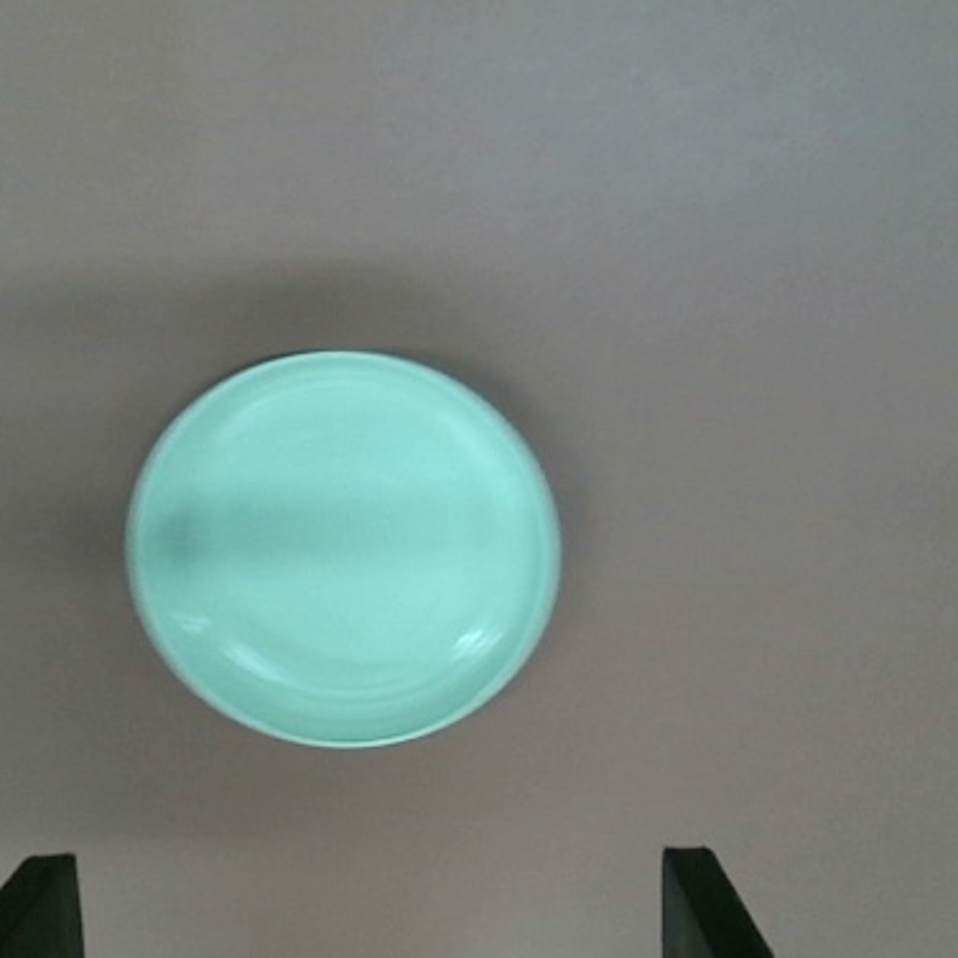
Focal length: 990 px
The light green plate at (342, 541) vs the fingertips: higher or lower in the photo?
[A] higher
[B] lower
A
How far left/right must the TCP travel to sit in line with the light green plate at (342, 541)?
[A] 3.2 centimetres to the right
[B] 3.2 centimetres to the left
B
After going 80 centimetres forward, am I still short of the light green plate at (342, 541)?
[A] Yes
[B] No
B
